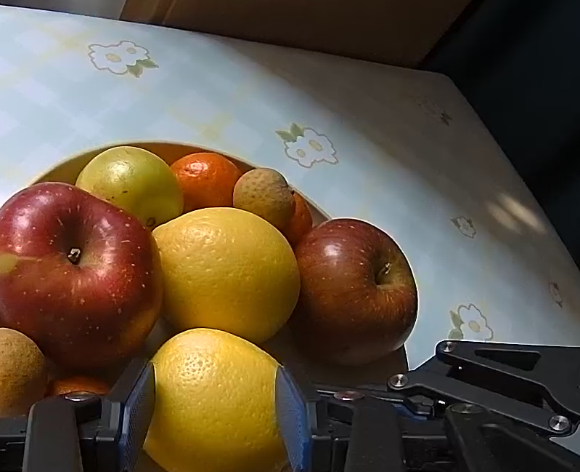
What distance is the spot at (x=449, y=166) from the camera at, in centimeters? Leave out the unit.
46.4
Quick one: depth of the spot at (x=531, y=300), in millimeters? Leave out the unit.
411
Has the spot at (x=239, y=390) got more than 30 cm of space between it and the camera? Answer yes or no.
no
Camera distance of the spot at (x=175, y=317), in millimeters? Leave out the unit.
203
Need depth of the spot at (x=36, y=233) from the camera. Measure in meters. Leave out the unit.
0.161
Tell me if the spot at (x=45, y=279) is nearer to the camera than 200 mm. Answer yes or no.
yes
